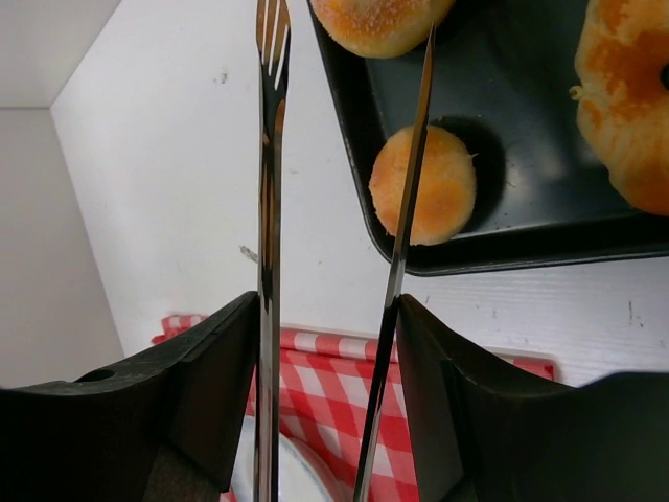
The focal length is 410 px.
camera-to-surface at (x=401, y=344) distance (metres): 0.134
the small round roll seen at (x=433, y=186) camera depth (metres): 0.214
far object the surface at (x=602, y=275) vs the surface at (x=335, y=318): surface at (x=335, y=318)
